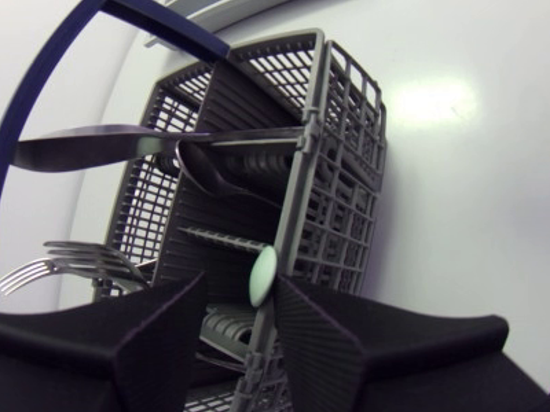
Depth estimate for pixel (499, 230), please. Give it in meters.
0.166 meters
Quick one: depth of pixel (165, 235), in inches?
6.5 inches
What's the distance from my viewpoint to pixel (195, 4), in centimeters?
42.8 centimeters
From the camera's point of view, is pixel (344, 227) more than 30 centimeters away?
no
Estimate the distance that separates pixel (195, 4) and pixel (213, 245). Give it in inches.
17.4 inches
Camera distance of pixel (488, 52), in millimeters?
188 millimeters
